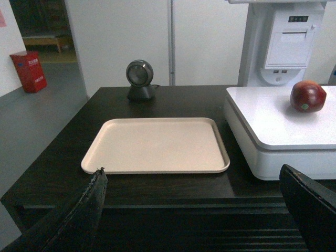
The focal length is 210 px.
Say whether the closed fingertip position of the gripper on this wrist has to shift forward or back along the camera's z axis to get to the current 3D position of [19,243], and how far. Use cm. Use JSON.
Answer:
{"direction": "back", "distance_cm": 3.9}

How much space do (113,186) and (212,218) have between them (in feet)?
0.619

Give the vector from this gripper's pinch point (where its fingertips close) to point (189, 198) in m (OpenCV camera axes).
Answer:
(0.019, 0.097, 0.264)

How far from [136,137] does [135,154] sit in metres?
0.074

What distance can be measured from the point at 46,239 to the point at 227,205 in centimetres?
34.1

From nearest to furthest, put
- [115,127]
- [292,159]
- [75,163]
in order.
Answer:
[292,159]
[75,163]
[115,127]

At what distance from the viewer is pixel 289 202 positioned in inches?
3.62

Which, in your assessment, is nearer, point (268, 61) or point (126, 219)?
point (126, 219)

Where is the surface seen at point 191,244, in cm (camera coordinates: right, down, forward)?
(3.5, 22.0, 40.3)

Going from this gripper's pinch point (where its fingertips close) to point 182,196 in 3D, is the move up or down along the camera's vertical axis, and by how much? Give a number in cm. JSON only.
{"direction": "down", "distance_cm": 9.4}

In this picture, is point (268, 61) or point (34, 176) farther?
point (268, 61)

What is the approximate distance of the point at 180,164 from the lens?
0.436 meters

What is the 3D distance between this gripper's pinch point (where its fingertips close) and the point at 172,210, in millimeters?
285

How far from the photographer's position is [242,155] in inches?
17.86

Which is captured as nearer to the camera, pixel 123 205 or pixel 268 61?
pixel 123 205

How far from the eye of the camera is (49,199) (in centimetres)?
37.1

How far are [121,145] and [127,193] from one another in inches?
6.07

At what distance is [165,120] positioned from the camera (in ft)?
1.973

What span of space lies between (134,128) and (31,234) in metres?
0.516

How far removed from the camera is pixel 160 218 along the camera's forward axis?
0.368 meters

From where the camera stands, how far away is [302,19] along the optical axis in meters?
0.535

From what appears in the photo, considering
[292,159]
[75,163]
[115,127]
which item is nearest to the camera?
[292,159]

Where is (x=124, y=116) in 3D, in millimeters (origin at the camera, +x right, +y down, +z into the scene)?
(-148, -40, 643)

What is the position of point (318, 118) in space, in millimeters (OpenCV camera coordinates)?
(288, -22, 417)

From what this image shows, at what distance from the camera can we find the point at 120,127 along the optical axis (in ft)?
1.912

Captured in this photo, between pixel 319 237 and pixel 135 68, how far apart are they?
699 mm

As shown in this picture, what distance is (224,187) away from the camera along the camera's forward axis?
1.255 feet
